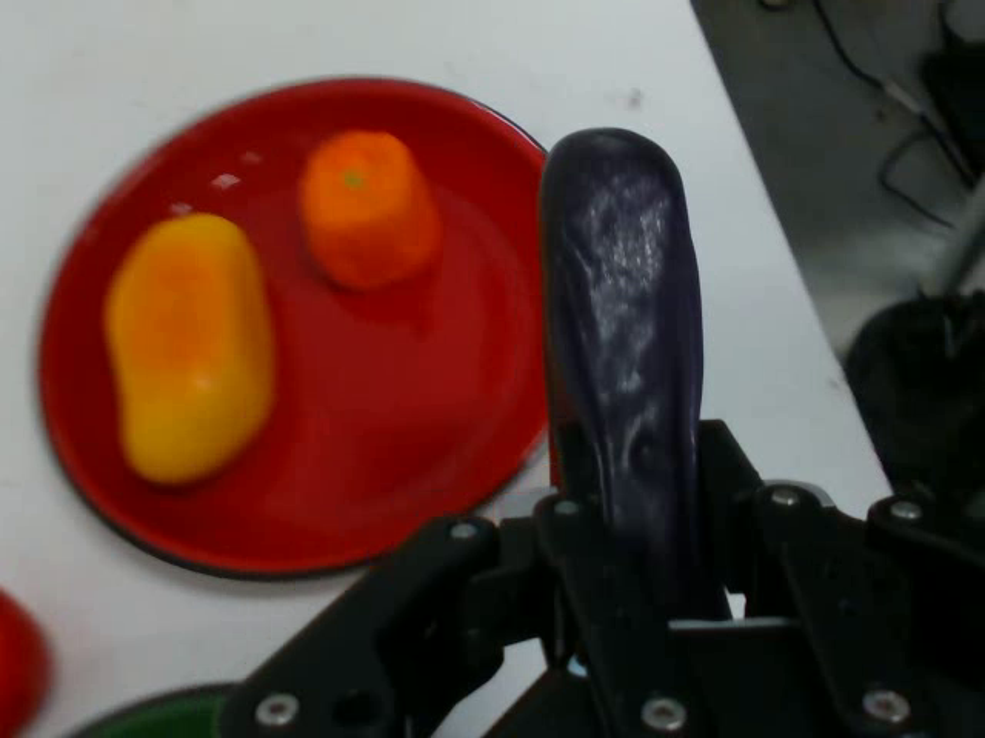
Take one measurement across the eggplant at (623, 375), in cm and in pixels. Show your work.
True size: about 3.0 cm
Endpoints: (549, 382), (702, 369)
Size in pixels = sqrt((702 - 549)^2 + (382 - 369)^2) = 154 px
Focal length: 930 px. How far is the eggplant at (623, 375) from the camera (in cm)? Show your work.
Depth = focal length * true size / size in pixels = 930 * 3.0 / 154 = 18.1 cm
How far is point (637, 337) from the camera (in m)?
0.178
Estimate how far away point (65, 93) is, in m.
0.533
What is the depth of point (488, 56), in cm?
51.8
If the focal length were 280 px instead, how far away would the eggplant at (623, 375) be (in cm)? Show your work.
Depth = focal length * true size / size in pixels = 280 * 3.0 / 154 = 5.5 cm
